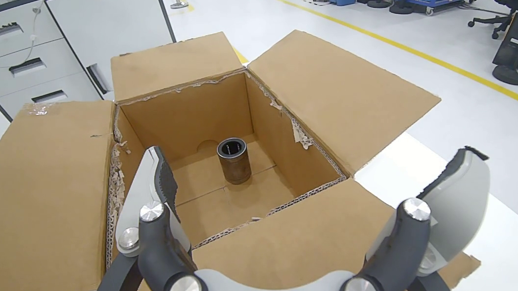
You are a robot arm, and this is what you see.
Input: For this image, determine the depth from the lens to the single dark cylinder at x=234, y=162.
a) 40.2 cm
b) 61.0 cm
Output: a)
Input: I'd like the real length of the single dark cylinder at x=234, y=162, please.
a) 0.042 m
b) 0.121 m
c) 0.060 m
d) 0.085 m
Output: d)
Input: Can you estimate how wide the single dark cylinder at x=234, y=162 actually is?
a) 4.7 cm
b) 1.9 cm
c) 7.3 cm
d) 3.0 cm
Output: a)
